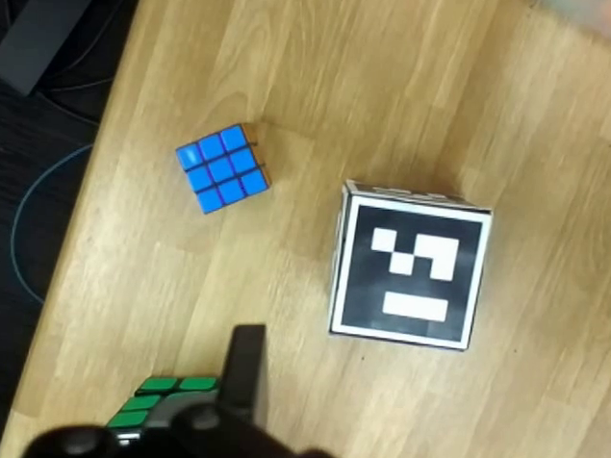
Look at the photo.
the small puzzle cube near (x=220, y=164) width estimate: 3 cm
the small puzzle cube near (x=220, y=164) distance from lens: 29 cm
